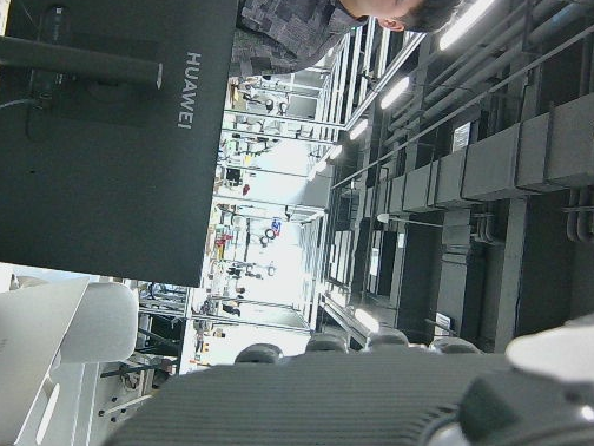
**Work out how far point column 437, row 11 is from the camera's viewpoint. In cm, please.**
It's about 116.1 cm away.

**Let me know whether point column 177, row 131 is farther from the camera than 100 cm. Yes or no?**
No.

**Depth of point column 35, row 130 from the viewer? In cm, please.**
72.9 cm.

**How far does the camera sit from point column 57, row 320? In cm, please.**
Roughly 82.6 cm.

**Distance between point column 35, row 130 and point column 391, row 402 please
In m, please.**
Estimated: 0.753 m.

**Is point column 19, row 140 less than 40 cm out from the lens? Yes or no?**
No.

